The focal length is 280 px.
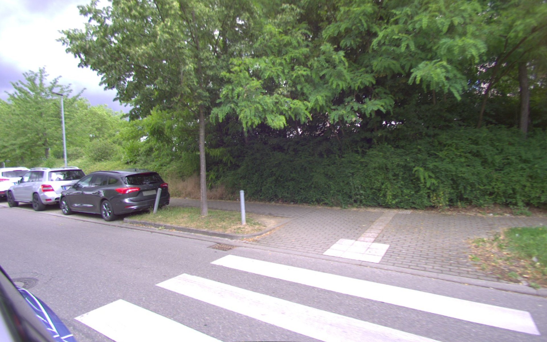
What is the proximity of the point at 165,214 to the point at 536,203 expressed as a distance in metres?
9.69

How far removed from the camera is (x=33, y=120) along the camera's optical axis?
2166 cm

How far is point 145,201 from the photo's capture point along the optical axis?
8328 millimetres

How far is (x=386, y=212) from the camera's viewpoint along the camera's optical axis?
7.41 metres

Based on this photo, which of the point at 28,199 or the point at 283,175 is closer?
the point at 283,175

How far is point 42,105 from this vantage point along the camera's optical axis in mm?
24781

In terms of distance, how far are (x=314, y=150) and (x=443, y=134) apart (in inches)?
157

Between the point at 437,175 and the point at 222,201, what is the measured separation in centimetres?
706

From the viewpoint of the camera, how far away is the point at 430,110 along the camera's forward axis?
875 cm

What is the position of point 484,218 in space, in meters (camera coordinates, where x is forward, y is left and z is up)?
(6.48, -4.90, -1.07)

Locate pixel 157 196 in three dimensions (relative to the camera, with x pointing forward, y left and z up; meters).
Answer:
(8.65, 3.42, -0.78)

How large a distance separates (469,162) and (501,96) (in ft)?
22.2

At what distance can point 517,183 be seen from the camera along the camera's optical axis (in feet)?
22.2

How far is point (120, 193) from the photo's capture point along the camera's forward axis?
812cm

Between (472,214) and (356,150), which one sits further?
(356,150)

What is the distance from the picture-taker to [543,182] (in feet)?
21.7

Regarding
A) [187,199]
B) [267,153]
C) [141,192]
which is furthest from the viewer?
[187,199]

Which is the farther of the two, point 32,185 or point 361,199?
point 32,185

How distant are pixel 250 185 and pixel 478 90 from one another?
8.14 m

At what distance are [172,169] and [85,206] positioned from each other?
5.91 meters

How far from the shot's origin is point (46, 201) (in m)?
10.7

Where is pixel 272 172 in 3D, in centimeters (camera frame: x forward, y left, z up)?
(1017, -12, -8)

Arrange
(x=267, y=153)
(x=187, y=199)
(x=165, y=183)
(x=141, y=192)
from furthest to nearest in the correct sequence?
1. (x=187, y=199)
2. (x=267, y=153)
3. (x=165, y=183)
4. (x=141, y=192)
